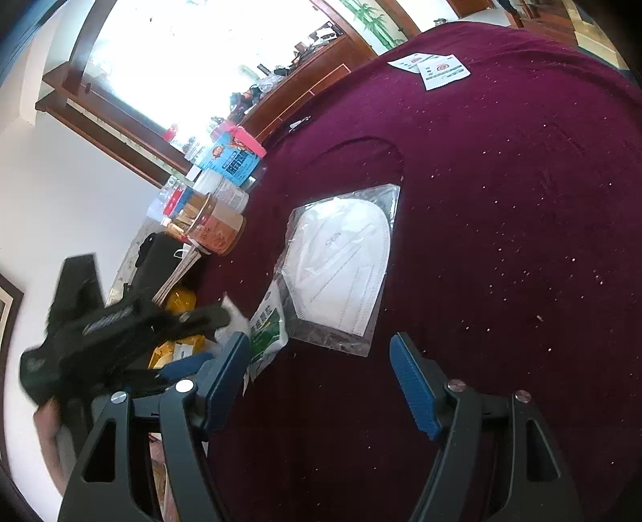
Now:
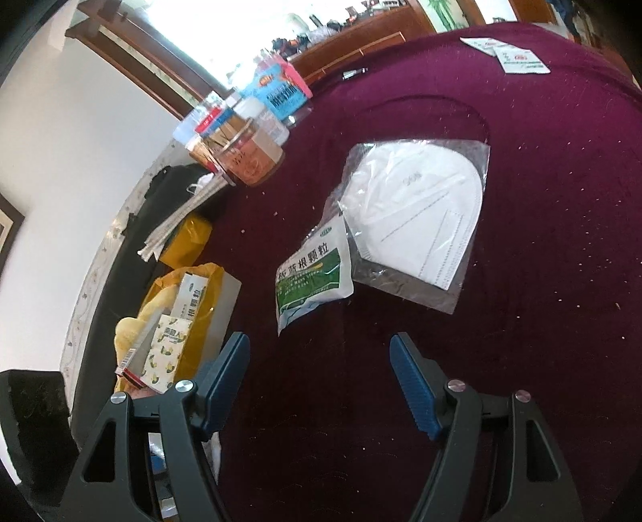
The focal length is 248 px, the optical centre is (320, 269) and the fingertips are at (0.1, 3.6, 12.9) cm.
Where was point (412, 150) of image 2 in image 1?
[334, 208]
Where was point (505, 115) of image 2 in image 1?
[421, 142]
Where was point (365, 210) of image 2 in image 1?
[299, 275]
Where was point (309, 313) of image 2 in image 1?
[269, 365]
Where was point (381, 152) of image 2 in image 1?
[311, 215]
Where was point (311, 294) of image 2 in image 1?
[265, 348]
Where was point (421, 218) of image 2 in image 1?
[339, 275]
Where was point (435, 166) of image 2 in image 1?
[352, 221]
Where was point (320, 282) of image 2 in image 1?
[269, 338]
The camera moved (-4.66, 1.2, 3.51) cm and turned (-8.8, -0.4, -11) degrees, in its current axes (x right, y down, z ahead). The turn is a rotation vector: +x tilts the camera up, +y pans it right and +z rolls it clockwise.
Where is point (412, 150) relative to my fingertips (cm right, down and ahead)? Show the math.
Match in image 1: (334, 208)
Lens distortion: too large to triangulate
Estimated depth ≈ 17.8 cm
Right of the camera ≈ 7.6 cm
Down from the camera ≈ -9.9 cm
From the fingertips = (right, down, depth) - fingertips = (7.6, -9.9, 17.8) - (0.1, 3.6, 12.9) = (7.5, -13.5, 4.9) cm
Would the fingertips close on that exact spot? no
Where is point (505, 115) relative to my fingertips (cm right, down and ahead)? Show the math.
Match in image 1: (421, 142)
Lens distortion: too large to triangulate
Estimated depth ≈ 14.2 cm
Right of the camera ≈ 16.7 cm
Down from the camera ≈ -14.0 cm
From the fingertips = (right, down, depth) - fingertips = (16.7, -14.0, 14.2) - (0.1, 3.6, 12.9) = (16.6, -17.6, 1.3) cm
Would the fingertips close on that exact spot? no
